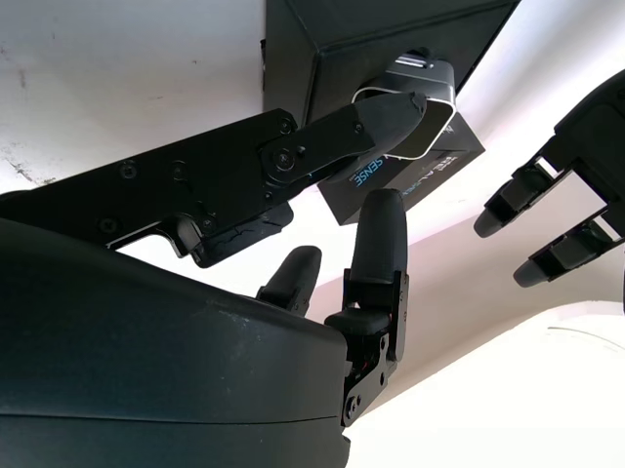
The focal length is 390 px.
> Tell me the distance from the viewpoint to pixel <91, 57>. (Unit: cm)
12
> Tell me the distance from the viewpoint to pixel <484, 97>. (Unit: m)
0.30
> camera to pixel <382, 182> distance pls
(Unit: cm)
26
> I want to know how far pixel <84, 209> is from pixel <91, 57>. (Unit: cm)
8
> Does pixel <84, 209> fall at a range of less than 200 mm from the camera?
Yes
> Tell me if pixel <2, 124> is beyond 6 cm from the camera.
Yes
